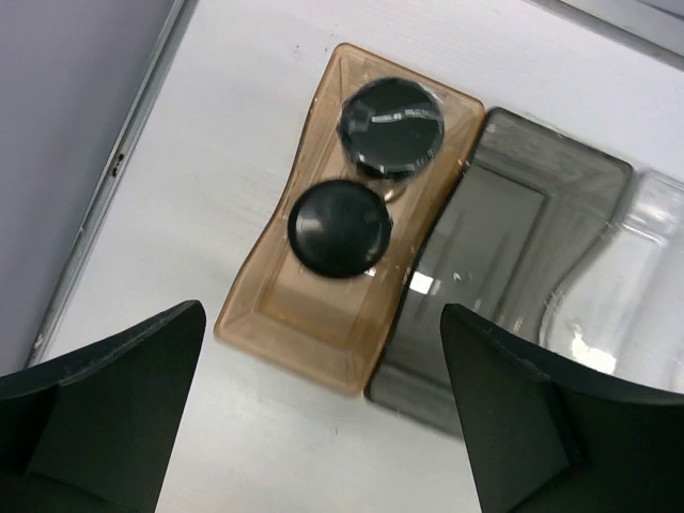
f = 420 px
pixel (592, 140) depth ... 11 inches
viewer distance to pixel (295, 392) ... 11 inches
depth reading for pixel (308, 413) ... 11 inches
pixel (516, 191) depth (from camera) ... 11 inches
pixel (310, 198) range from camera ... 6 inches
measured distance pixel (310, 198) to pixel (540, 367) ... 4 inches
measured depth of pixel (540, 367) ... 3 inches
